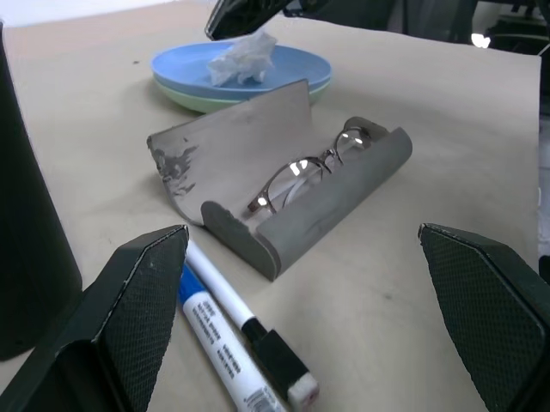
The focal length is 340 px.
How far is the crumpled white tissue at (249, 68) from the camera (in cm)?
31.8
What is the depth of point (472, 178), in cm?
24.4
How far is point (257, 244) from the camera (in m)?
0.157
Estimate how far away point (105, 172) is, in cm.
22.2
